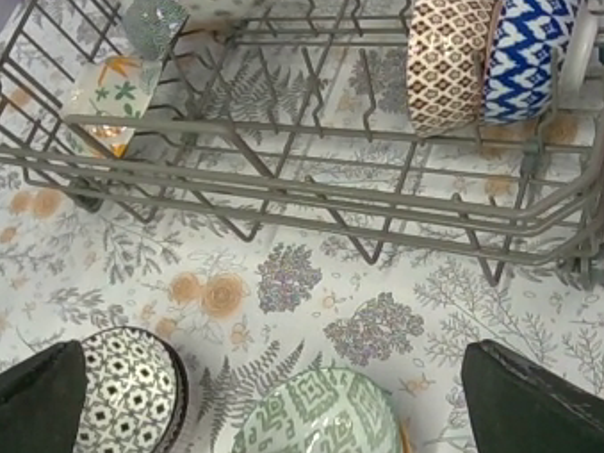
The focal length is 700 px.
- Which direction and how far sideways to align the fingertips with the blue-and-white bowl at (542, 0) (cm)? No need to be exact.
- right 16 centimeters
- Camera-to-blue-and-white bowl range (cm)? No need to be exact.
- 41 centimeters
